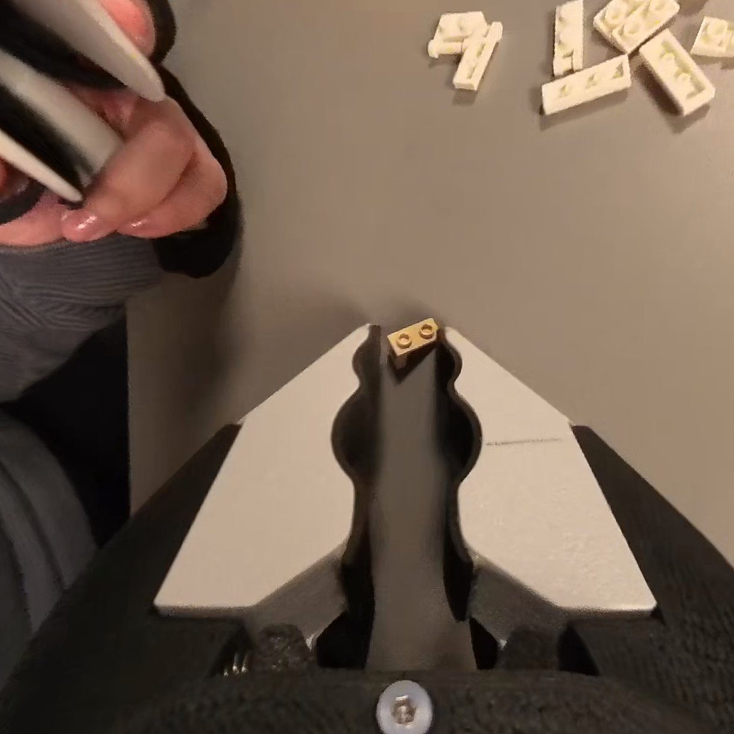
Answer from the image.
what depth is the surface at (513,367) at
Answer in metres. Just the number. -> 0.141
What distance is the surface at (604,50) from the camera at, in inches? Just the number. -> 5.6
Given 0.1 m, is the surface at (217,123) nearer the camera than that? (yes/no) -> no
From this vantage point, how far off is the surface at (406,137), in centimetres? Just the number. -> 17.7
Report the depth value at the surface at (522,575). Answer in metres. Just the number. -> 0.065
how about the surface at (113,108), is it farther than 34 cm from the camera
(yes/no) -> no
